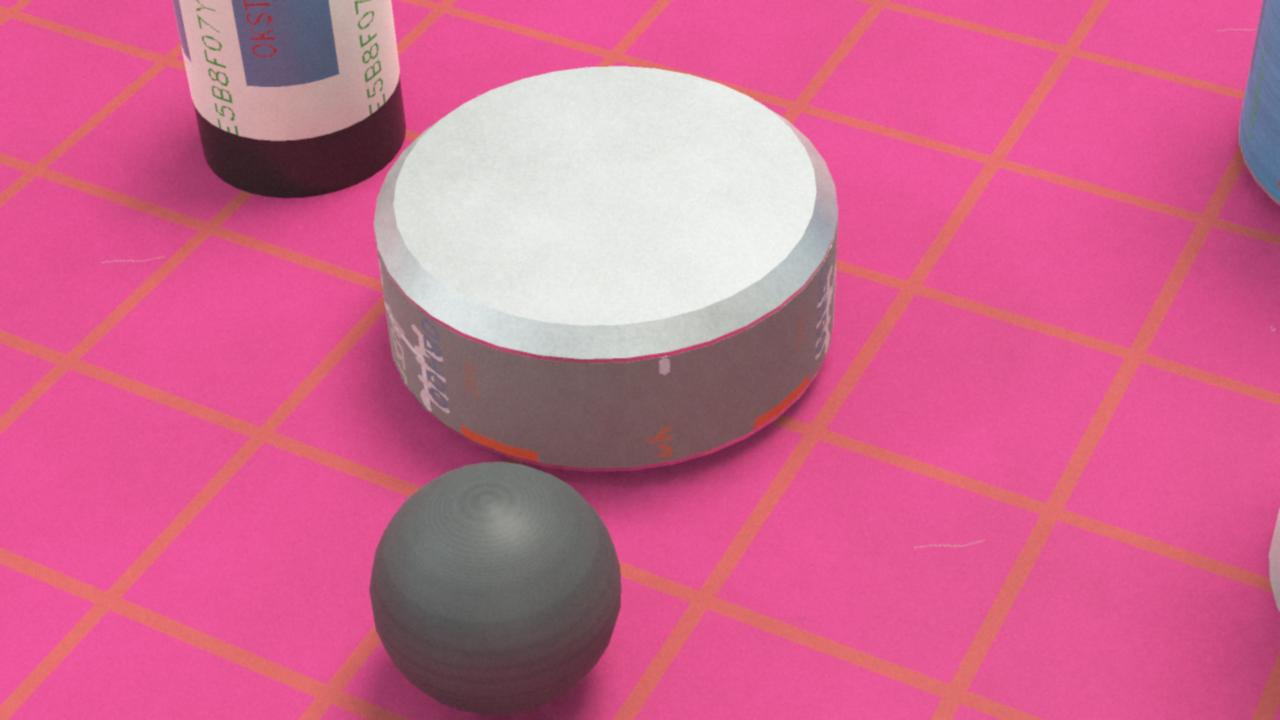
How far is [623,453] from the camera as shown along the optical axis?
0.38 m

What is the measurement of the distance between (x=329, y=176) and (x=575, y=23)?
0.260 feet

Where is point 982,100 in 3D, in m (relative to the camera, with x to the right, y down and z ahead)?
(0.074, -0.056, 0.473)

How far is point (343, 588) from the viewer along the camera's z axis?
372 millimetres

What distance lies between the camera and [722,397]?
0.38m

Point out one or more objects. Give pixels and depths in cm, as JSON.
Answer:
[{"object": "ball", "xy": [495, 588], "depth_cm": 32.5}]

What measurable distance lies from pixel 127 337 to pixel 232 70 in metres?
0.06

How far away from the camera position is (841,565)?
373 mm

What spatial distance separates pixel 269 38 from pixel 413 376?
79 millimetres

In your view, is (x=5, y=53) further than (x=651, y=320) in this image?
Yes

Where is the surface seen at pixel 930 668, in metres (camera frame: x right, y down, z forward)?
(0.048, 0.050, 0.355)

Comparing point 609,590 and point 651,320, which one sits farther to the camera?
point 651,320

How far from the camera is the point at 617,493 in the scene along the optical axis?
1.270 feet

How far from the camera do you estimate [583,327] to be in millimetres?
368

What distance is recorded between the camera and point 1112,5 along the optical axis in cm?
49.9

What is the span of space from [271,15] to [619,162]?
0.08 m

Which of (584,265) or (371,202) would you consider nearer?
(584,265)

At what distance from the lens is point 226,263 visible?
0.44 meters
